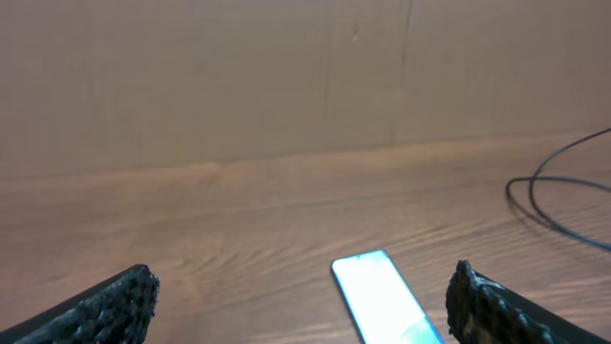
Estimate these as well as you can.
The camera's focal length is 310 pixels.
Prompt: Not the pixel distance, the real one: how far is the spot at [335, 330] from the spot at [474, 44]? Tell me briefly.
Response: 0.576 metres or so.

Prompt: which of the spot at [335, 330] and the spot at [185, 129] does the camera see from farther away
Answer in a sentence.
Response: The spot at [185, 129] is further.

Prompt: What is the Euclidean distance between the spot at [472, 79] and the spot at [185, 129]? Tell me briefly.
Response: Looks like 0.581 metres.

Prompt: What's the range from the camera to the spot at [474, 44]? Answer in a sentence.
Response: The depth is 0.597 metres.

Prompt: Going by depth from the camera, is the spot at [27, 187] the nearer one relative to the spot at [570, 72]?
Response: Yes

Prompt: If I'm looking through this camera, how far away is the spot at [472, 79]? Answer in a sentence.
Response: I'd estimate 0.634 metres.

